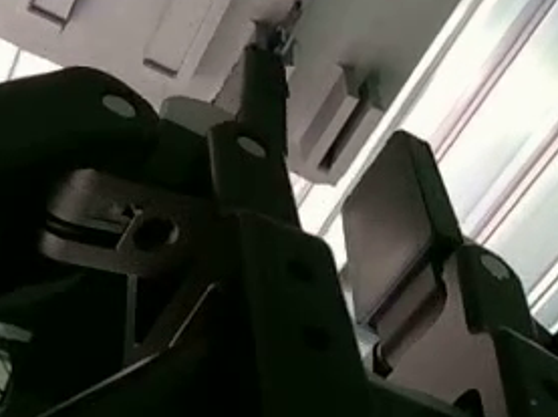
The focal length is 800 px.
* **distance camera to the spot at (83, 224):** 101 mm
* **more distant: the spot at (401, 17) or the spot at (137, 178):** The spot at (401, 17)
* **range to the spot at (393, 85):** 297 mm
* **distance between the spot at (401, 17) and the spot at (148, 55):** 91 mm
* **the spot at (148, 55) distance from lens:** 282 mm
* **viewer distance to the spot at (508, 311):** 114 mm
